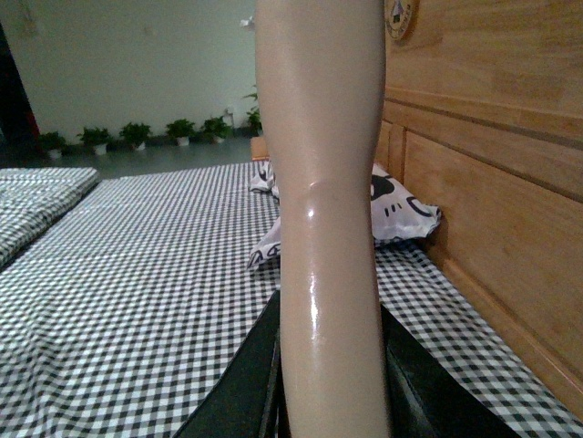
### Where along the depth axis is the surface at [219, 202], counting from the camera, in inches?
Around 47 inches.

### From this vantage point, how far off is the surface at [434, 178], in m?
Roughly 0.74 meters.

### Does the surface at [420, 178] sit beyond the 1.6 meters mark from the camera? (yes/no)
No

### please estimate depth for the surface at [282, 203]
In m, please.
Roughly 0.09 meters.

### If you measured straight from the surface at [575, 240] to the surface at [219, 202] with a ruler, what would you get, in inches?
That's roughly 38 inches.

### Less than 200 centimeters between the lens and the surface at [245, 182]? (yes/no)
Yes

